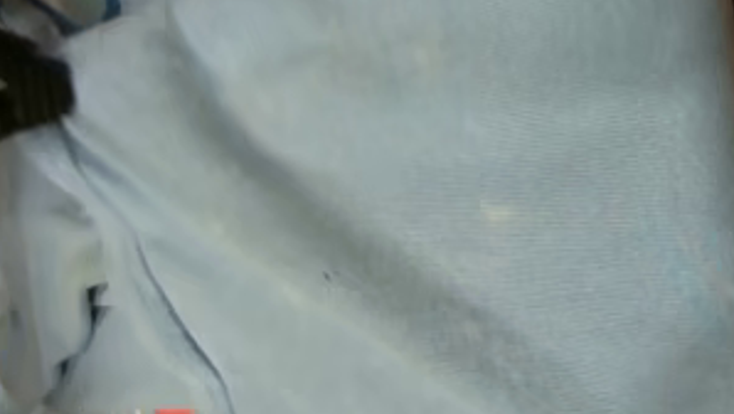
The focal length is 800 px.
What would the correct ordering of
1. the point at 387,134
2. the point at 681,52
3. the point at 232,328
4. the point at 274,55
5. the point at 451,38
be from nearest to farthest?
the point at 681,52 → the point at 451,38 → the point at 387,134 → the point at 274,55 → the point at 232,328

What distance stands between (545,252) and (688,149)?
0.123 feet

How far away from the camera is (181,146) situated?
0.247 meters

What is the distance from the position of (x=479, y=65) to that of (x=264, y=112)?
0.253ft

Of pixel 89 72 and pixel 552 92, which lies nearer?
pixel 552 92

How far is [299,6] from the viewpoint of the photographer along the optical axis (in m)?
0.197

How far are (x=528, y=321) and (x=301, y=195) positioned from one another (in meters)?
0.076

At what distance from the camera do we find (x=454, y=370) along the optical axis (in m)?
0.185

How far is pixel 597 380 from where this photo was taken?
0.509 feet

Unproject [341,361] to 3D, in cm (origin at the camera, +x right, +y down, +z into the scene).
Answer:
(-0.7, 4.3, 22.1)

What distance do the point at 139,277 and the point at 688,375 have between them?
8.24 inches

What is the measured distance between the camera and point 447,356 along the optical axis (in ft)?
0.611

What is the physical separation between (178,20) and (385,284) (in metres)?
0.097

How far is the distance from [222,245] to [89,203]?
0.083m

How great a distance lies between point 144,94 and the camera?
0.252m

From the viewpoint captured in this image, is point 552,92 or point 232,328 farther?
point 232,328

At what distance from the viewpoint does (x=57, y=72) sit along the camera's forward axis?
270 mm

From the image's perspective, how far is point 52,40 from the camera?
305 millimetres

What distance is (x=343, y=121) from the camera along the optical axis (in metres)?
0.196

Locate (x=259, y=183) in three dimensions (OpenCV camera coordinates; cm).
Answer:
(-2.8, -0.6, 22.7)

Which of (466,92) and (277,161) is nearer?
(466,92)

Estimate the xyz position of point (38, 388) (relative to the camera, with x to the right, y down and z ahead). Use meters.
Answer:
(-0.166, 0.093, 0.424)

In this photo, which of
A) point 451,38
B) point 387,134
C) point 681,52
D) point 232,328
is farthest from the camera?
point 232,328
